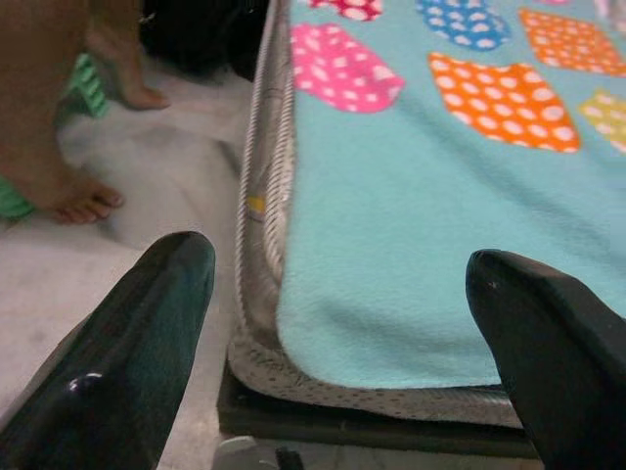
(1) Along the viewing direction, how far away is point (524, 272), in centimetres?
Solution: Its depth is about 8.0 centimetres.
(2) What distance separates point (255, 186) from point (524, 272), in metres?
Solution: Just about 0.262 metres.
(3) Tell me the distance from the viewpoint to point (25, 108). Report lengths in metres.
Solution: The camera is 0.435 metres from point (25, 108).
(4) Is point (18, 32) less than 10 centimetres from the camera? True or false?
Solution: False
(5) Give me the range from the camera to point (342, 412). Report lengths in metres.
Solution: Looks like 0.408 metres.
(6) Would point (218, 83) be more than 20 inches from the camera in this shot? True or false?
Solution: True
